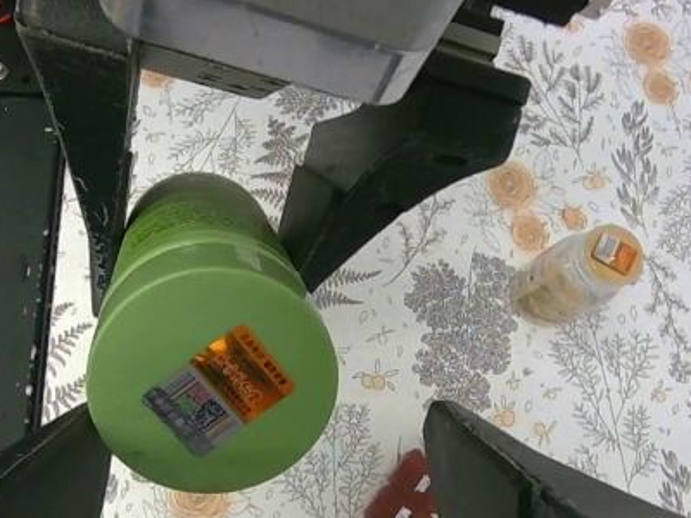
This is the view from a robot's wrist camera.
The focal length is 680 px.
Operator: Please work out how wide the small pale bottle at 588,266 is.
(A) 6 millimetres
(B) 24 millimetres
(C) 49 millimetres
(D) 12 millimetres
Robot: (C) 49 millimetres
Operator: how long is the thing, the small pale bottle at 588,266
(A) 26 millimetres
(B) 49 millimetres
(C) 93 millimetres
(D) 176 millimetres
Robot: (C) 93 millimetres
